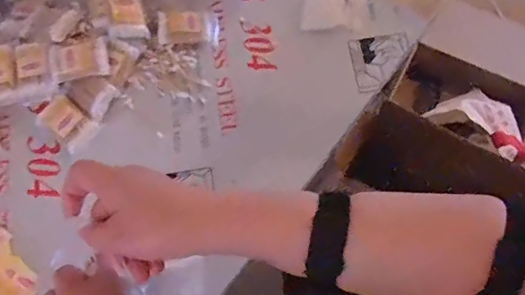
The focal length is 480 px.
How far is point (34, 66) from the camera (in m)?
0.654
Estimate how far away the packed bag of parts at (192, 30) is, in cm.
70.7
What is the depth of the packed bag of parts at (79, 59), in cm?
65.5
